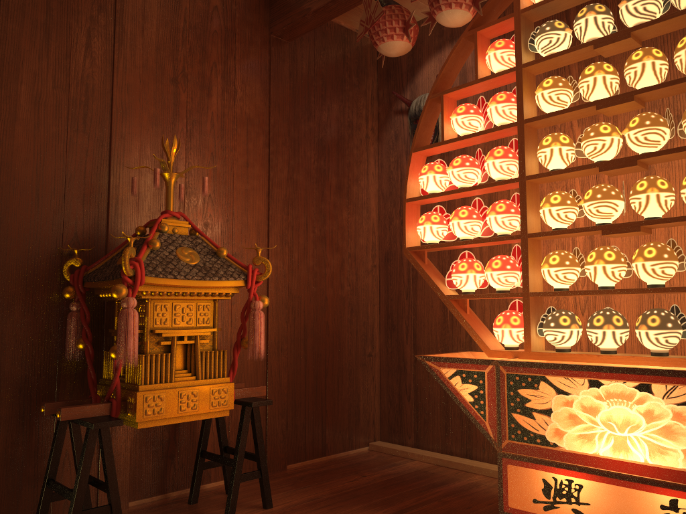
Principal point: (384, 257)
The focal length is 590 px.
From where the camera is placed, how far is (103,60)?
2.53 metres

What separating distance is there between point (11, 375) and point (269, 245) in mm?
1274

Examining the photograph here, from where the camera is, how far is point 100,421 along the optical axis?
1914 mm

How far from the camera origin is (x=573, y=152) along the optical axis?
7.13ft

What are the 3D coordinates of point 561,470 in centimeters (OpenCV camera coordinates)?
(58, 70, 194)

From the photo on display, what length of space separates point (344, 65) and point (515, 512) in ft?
8.62

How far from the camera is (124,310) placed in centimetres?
195

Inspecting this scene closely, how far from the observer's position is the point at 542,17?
2.34 metres

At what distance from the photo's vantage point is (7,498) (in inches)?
85.2

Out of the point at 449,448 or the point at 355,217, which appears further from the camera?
the point at 355,217

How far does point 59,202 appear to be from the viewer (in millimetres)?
2364

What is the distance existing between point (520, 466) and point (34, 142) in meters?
2.19

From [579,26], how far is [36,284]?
7.38 ft

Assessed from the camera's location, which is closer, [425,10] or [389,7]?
[389,7]

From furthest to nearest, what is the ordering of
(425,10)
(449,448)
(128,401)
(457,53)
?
(425,10), (449,448), (457,53), (128,401)

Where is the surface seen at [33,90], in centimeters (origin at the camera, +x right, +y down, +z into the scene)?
(-138, -65, 232)

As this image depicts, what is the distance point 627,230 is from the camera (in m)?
1.96

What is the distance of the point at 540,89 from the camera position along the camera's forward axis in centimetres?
221

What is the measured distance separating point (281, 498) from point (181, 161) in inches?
62.2

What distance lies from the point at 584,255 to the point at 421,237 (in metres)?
0.77

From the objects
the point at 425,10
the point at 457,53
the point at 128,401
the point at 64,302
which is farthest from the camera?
the point at 425,10

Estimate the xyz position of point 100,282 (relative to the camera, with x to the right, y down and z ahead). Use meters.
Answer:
(-1.05, 0.10, 2.19)
